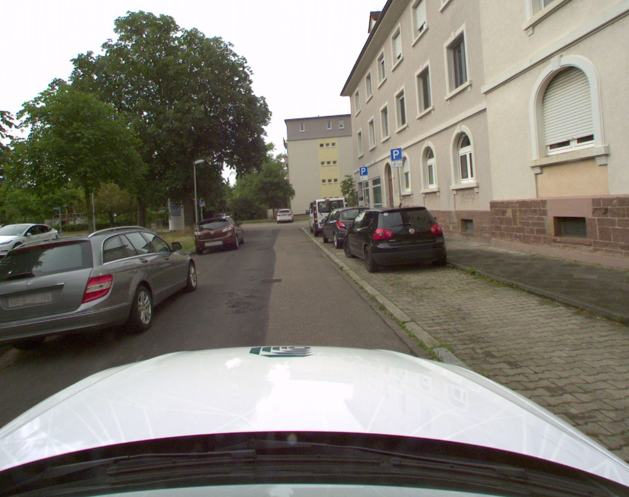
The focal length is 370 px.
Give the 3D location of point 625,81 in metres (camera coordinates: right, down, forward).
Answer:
(4.92, -2.67, 6.29)

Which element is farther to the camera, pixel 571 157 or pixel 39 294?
pixel 571 157

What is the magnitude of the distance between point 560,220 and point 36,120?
17.1 meters

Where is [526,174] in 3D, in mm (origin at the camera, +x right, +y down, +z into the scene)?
(4755, -1710, 8961)

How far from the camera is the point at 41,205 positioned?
141 ft

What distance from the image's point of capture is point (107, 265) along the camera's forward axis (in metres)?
4.30

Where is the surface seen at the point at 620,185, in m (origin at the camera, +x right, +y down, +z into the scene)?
(5.00, -1.07, 6.69)

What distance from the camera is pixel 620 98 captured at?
643 centimetres

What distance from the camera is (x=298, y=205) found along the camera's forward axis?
57.7m

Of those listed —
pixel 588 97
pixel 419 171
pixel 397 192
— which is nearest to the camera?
pixel 588 97

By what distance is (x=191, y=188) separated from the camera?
80.9ft

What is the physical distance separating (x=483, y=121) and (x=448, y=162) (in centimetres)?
249

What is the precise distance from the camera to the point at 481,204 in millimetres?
11571

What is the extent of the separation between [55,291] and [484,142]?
431 inches

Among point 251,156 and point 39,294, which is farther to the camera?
point 251,156

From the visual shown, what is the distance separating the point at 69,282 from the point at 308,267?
648cm

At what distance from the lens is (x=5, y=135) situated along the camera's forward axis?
6.65m

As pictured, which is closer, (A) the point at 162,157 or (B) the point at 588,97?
(B) the point at 588,97

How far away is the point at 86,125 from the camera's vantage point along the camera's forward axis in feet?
45.3

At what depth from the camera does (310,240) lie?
60.8 feet

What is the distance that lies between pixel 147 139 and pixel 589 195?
2052cm

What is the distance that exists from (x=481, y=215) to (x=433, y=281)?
203 inches

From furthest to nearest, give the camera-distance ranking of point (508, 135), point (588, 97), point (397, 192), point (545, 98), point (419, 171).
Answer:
point (397, 192) > point (419, 171) > point (508, 135) > point (545, 98) > point (588, 97)
